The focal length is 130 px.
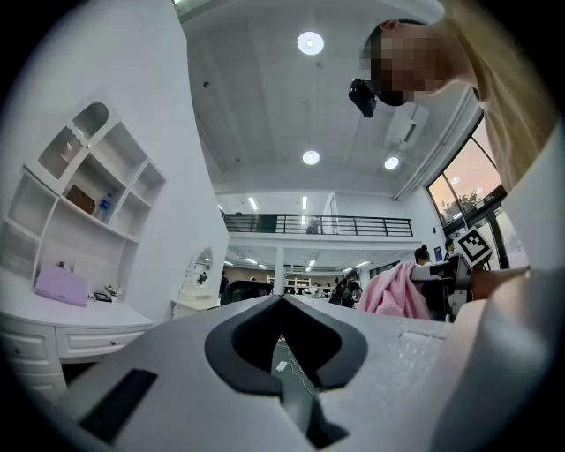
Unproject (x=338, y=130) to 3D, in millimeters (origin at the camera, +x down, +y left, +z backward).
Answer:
(-3726, -2181, -4248)

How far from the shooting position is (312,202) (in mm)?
6889

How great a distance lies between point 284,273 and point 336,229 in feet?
8.683

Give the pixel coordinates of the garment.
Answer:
(392, 291)

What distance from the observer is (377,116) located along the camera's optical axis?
3.384 meters

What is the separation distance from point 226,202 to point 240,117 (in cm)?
455.0

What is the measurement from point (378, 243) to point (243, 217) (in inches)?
218.48

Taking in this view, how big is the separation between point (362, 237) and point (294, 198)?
373.9cm

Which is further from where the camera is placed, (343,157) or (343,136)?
(343,157)

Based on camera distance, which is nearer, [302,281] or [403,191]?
[403,191]

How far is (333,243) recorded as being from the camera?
4.627 metres

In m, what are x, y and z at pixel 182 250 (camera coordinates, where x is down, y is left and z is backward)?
(0.313, 1.342, -1.556)

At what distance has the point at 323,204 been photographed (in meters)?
6.919

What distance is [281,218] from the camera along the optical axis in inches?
214.25

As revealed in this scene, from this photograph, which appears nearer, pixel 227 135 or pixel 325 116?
pixel 325 116

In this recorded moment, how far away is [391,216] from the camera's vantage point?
16.984ft

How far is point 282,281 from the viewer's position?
4.310m

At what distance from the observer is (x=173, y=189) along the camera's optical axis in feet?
4.458
